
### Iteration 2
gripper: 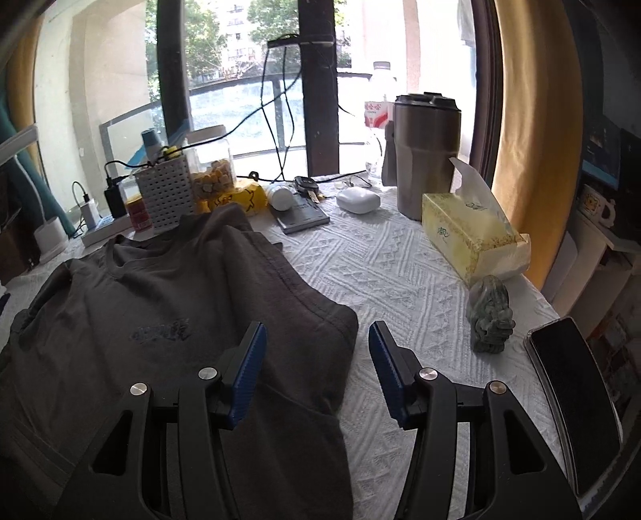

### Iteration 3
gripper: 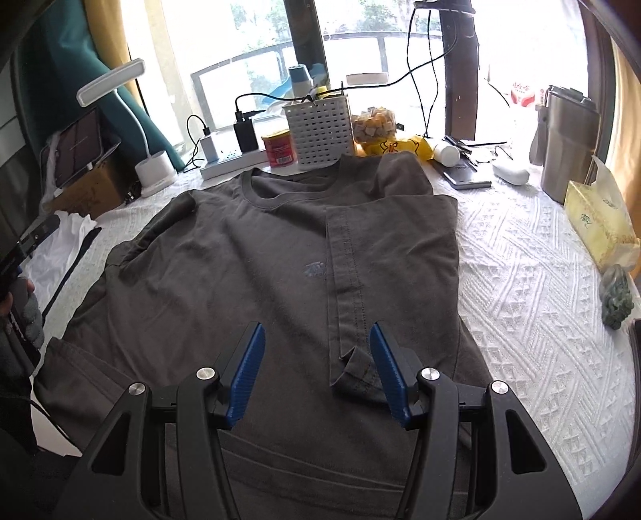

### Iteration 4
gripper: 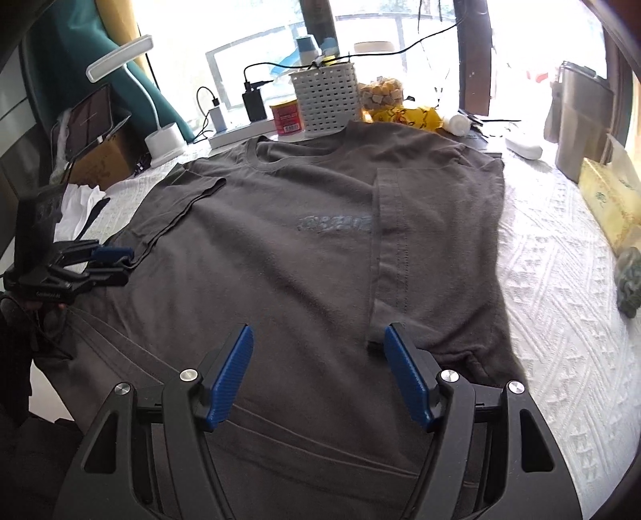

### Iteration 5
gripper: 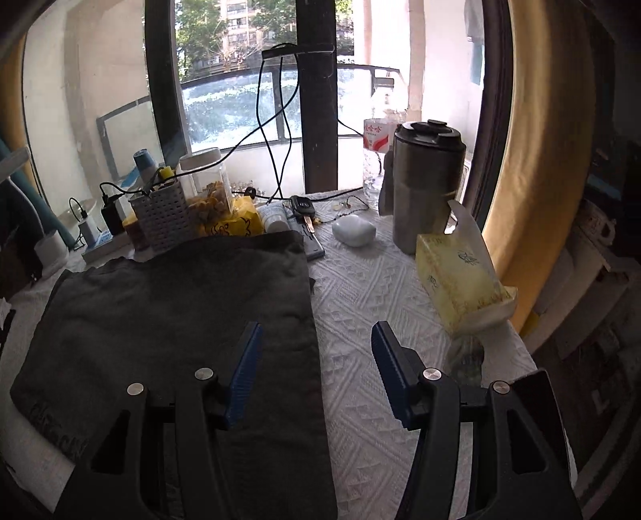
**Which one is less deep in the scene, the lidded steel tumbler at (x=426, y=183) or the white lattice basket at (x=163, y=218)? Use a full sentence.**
When the lidded steel tumbler at (x=426, y=183) and the white lattice basket at (x=163, y=218) are compared by distance to the camera, the closer is the lidded steel tumbler.

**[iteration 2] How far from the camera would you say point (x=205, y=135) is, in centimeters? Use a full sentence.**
Relative to the camera, point (x=205, y=135) sits at a depth of 30.2 centimeters.

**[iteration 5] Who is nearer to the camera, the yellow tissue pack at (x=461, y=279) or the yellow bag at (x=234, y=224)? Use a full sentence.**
Between the yellow tissue pack at (x=461, y=279) and the yellow bag at (x=234, y=224), the one that comes first in depth is the yellow tissue pack.

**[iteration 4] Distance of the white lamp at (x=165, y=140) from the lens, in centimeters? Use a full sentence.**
The depth at the white lamp at (x=165, y=140) is 47.2 centimeters.

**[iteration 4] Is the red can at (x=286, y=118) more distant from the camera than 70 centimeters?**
no

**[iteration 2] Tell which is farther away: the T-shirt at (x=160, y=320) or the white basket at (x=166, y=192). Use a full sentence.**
Comparing the white basket at (x=166, y=192) and the T-shirt at (x=160, y=320), the more distant object is the white basket.

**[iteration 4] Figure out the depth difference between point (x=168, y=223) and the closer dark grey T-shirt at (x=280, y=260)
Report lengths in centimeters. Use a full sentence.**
From the camera, point (x=168, y=223) is more distant than the dark grey T-shirt at (x=280, y=260) by 8.4 centimeters.

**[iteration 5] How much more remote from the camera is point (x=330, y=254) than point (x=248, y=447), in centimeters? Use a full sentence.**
Point (x=330, y=254) is farther from the camera than point (x=248, y=447) by 18.7 centimeters.

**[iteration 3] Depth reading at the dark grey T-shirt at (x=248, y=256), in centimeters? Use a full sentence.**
Relative to the camera, the dark grey T-shirt at (x=248, y=256) sits at a depth of 24.3 centimeters.

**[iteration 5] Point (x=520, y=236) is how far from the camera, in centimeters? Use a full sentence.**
The range from the camera to point (x=520, y=236) is 33.9 centimeters.

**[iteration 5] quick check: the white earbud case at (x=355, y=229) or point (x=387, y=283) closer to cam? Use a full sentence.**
From the camera's viewpoint, the closer of the white earbud case at (x=355, y=229) and point (x=387, y=283) is point (x=387, y=283).

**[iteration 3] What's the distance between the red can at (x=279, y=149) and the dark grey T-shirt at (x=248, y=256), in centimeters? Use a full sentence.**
The straight-line distance between the red can at (x=279, y=149) and the dark grey T-shirt at (x=248, y=256) is 24.7 centimeters.

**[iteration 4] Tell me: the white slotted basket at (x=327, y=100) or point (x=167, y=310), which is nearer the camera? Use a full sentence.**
When the white slotted basket at (x=327, y=100) and point (x=167, y=310) are compared by distance to the camera, the closer is point (x=167, y=310).

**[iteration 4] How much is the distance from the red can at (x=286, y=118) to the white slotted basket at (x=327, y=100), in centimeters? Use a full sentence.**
From the red can at (x=286, y=118) to the white slotted basket at (x=327, y=100) it is 9.3 centimeters.

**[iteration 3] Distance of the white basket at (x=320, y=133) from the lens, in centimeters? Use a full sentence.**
The white basket at (x=320, y=133) sits 33.8 centimeters from the camera.

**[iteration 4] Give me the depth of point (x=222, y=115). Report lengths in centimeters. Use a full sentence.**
Point (x=222, y=115) has a depth from the camera of 41.7 centimeters.

